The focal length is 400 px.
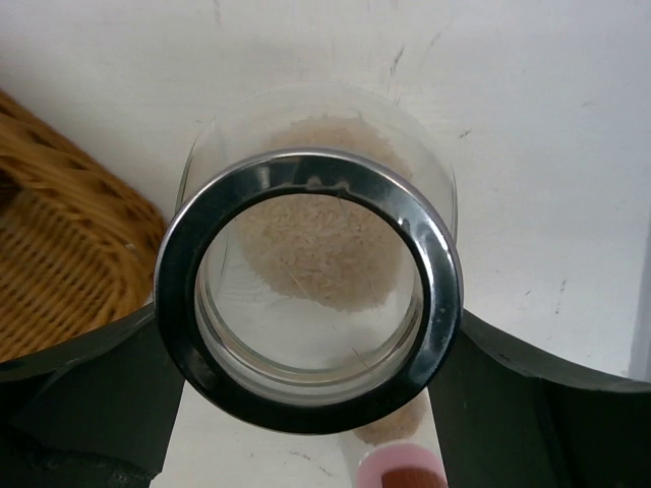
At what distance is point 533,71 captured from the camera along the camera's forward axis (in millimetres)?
234

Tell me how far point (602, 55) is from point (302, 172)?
23.9 cm

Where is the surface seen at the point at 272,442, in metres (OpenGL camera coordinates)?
(-0.038, -0.138, -0.283)

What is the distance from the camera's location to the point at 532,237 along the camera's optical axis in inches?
10.04

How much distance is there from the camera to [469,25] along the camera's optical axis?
0.229m

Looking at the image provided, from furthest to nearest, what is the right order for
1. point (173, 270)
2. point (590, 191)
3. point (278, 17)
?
point (590, 191) > point (278, 17) > point (173, 270)

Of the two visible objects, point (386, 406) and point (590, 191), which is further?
point (590, 191)

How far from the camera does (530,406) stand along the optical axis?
0.219ft

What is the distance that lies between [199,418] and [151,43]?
0.243m

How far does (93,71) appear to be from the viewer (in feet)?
0.754

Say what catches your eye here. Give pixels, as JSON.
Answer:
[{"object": "squat silver-lidded glass jar", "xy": [308, 295]}]

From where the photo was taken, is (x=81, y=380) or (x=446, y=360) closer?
(x=81, y=380)

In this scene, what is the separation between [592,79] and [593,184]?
0.063 meters

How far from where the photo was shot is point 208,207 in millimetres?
96

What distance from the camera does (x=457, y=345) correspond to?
0.340 feet

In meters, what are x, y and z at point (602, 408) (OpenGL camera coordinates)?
(0.035, -0.020, -0.049)

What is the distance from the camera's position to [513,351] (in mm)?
86

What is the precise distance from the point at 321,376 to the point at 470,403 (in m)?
0.040
